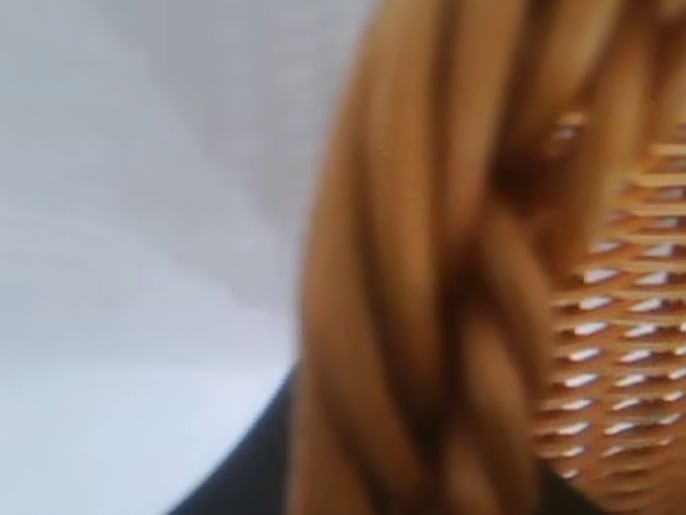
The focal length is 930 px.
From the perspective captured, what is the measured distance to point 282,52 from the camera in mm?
186

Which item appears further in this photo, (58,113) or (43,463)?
(43,463)

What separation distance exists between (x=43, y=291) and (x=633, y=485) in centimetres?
12.2

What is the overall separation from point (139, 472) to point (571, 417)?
10.3cm

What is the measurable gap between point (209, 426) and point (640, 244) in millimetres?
112

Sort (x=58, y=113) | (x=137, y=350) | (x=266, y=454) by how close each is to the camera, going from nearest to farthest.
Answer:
(x=266, y=454) → (x=58, y=113) → (x=137, y=350)

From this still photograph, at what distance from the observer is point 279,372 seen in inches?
8.53

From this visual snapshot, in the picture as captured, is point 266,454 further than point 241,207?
No

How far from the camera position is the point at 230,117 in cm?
18.8

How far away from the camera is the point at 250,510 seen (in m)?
0.082

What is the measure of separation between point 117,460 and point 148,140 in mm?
75

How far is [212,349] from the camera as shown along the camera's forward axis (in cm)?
20.9

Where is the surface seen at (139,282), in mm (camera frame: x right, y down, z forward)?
(-43, 5, 197)

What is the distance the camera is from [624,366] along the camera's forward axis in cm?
16.3

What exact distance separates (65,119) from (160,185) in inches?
0.89

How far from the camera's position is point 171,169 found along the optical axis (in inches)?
7.44

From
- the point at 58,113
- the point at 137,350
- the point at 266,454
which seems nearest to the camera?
the point at 266,454

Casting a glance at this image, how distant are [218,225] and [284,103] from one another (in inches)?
1.16

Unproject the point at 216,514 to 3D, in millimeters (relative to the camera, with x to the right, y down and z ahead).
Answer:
(-11, 22, 81)

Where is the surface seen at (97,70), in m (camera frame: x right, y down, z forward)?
(-0.046, -0.035, 0.177)

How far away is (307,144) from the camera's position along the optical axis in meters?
0.195

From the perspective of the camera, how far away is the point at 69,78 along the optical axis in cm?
17.6

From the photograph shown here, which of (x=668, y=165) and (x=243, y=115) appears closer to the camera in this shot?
(x=668, y=165)
